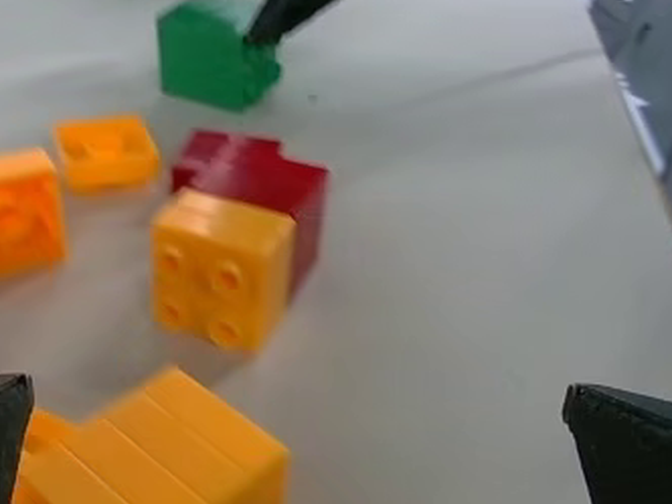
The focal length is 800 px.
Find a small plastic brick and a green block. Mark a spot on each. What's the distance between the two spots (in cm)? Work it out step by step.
Small plastic brick: at (3, 203), depth ≈ 22.1 cm
Green block: at (209, 65), depth ≈ 31.3 cm
Gap in the image plane ≈ 8.9 cm
Depth gap = 31.3 - 22.1 = 9.2 cm
Straight-line distance = √(gap in the image plane² + depth gap²) = √(8.9² + 9.2²) = 12.8 cm
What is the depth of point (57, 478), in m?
0.144
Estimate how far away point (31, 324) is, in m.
0.219
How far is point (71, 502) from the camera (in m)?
0.140
